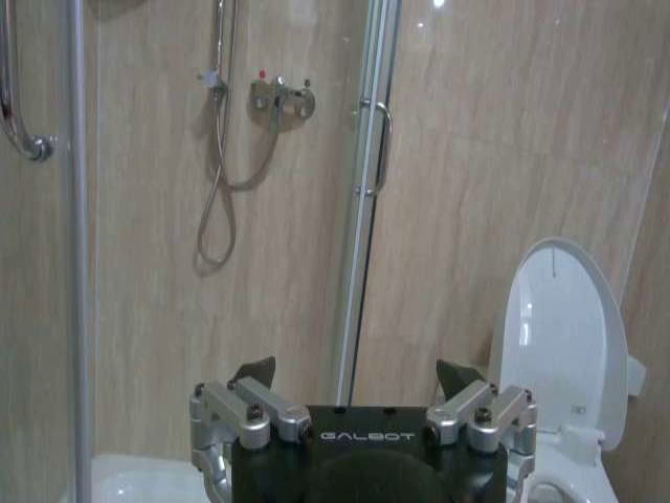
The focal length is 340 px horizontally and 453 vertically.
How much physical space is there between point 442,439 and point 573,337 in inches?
42.89

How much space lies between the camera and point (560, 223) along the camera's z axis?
1.250 metres

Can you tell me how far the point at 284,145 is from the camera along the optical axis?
3.694ft

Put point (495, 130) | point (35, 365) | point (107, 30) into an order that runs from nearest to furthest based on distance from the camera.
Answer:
point (35, 365), point (107, 30), point (495, 130)

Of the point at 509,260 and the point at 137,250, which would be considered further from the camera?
the point at 509,260

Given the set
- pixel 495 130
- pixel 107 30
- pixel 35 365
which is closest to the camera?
pixel 35 365

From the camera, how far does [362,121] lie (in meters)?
0.781

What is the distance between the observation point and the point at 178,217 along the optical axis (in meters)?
1.118

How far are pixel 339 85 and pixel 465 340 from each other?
80.9 cm

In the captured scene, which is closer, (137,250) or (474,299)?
(137,250)

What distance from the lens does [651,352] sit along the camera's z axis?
118.6 centimetres

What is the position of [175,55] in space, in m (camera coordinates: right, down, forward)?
(-0.518, -0.467, 1.059)

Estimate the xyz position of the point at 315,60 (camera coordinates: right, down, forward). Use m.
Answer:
(-0.085, -0.474, 1.109)

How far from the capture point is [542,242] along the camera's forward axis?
1.012 m

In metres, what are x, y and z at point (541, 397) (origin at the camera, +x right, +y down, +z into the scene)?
(0.580, 0.310, 0.992)

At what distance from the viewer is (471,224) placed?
1.218m

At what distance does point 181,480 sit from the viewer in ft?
3.874

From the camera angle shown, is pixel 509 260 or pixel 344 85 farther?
pixel 509 260

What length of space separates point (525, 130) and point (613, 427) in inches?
29.38

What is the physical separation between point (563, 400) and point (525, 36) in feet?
2.948

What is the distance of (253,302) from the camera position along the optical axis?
3.839ft

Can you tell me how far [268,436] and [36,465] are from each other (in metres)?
1.225

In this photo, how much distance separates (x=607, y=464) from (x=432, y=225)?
0.946 metres
